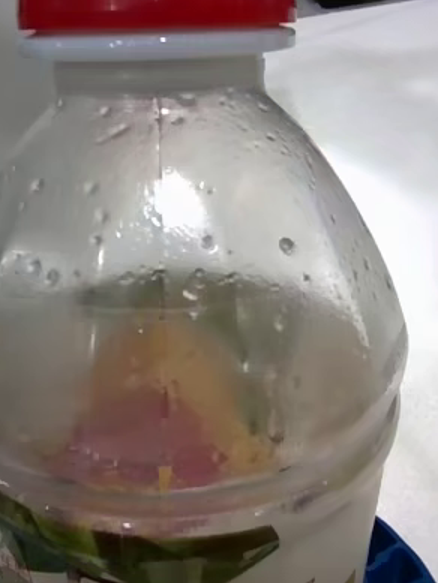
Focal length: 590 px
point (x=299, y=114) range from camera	590mm
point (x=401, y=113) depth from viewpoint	562mm
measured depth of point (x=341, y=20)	803mm
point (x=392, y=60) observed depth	668mm
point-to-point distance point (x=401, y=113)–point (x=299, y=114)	94mm
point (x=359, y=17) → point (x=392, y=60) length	172mm
